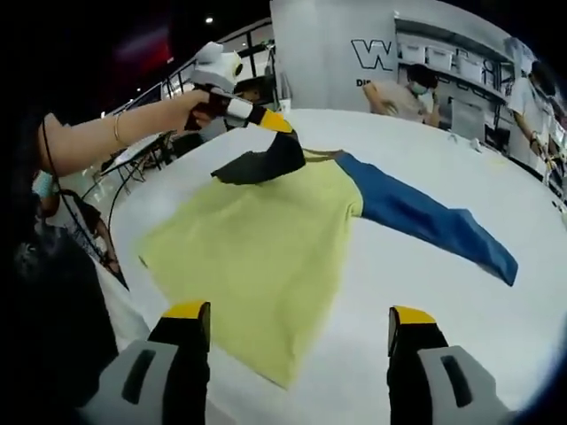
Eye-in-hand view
Input: Looking at this photo, what's the depth of pixel (324, 84) (centimetres)? Just the number.
Output: 206.1
Input: closer to camera: pixel (245, 265) or pixel (253, 360)?
Output: pixel (253, 360)
Input: Locate a white table and estimate the distance from the camera (centimetres).
Output: (416, 292), 16.3 cm
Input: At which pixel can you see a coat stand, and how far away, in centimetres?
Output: no coat stand in view
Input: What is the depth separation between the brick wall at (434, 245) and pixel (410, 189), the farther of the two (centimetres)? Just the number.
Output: no brick wall visible
